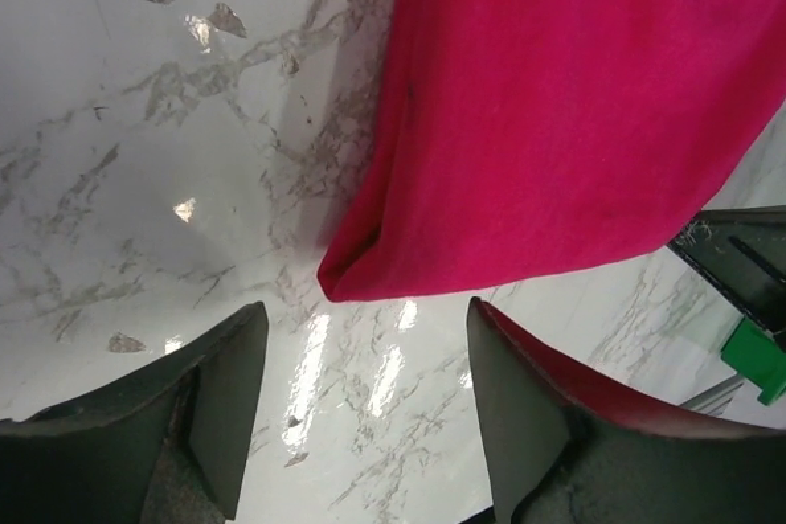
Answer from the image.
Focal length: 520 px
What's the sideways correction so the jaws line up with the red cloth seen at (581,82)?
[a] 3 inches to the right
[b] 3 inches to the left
a
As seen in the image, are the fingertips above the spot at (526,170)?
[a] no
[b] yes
a
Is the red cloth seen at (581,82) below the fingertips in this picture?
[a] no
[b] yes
a
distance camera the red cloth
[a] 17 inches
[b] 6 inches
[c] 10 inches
b
